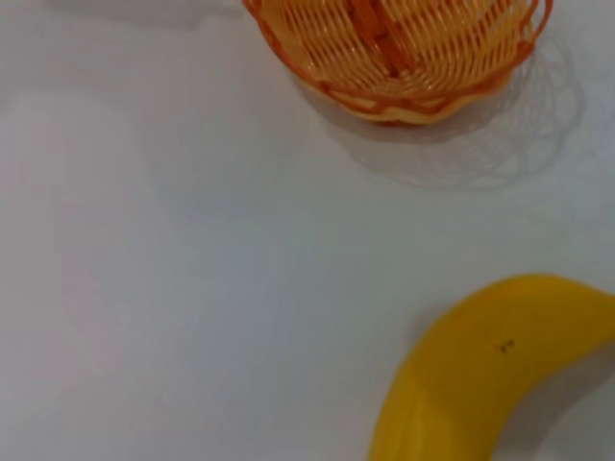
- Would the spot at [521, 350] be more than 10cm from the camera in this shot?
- Yep.
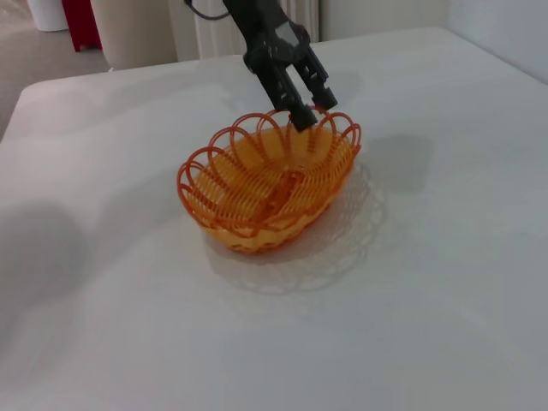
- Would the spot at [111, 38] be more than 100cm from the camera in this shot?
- Yep.
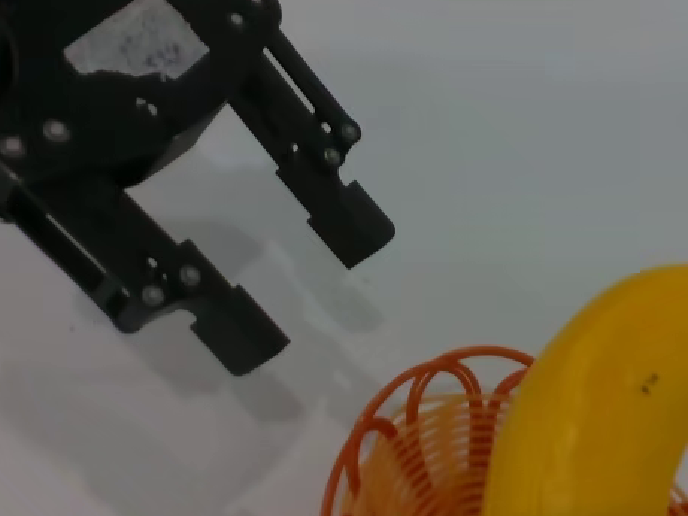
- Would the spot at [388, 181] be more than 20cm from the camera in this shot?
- Yep.
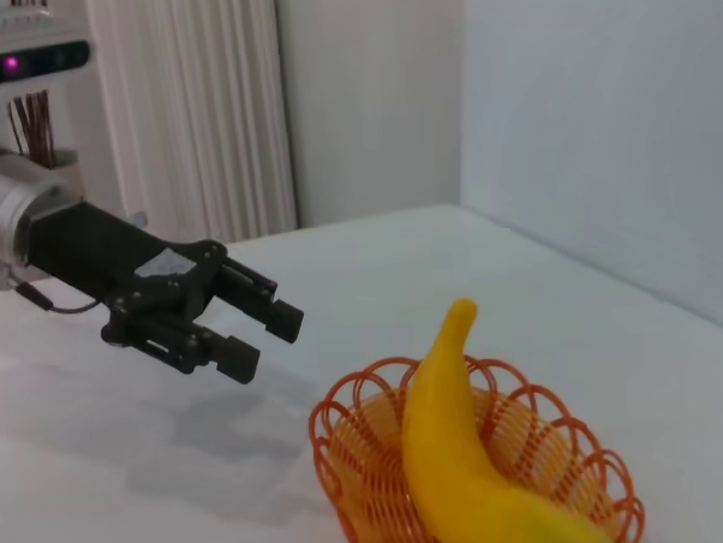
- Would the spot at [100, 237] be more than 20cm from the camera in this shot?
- Yep.
